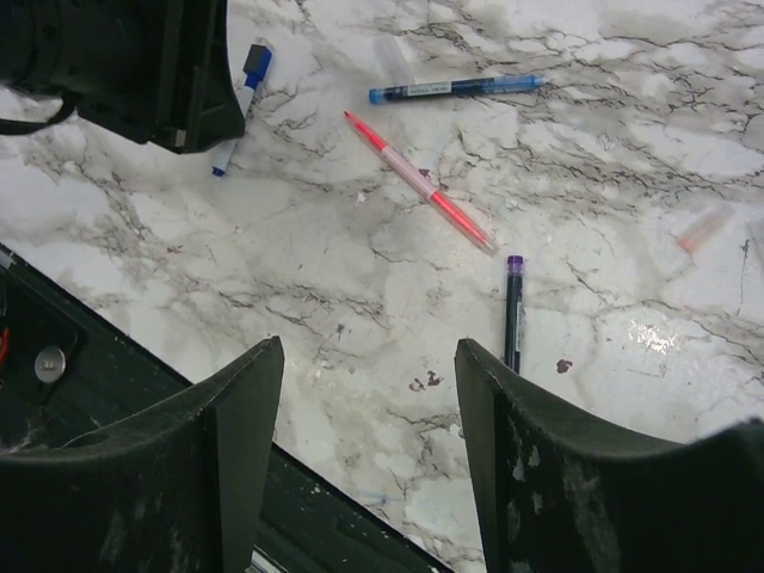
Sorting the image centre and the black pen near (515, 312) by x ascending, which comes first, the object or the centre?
The centre.
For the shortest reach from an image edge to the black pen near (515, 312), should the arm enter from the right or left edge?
Right.
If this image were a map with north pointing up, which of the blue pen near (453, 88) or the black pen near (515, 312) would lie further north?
The blue pen.
